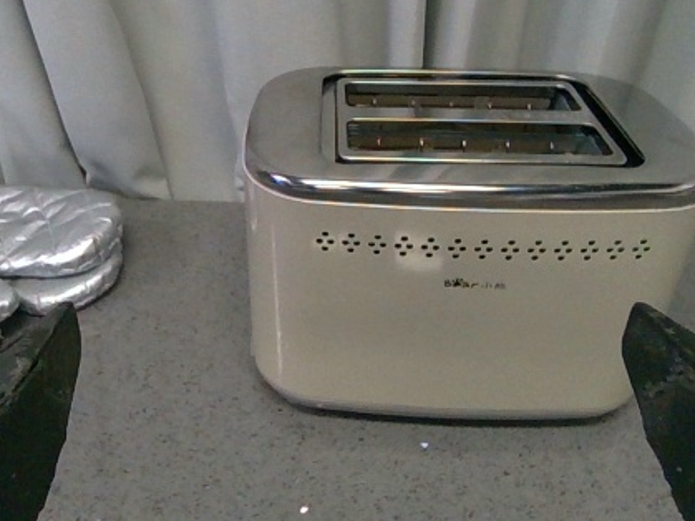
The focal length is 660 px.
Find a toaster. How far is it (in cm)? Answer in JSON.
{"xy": [468, 249], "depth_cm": 33.4}
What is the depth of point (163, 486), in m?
0.38
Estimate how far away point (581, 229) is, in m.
0.33
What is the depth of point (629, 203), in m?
0.32
